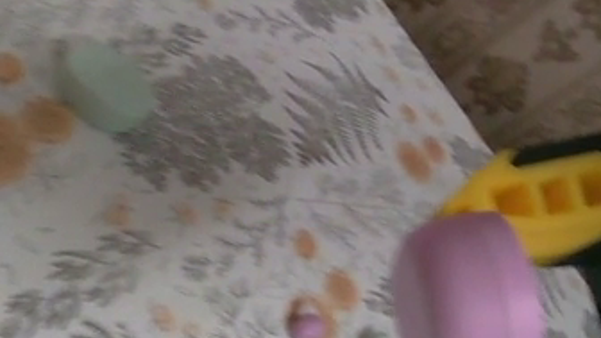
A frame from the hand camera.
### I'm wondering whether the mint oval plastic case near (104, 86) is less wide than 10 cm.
yes

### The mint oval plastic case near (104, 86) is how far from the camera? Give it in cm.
40.4 cm

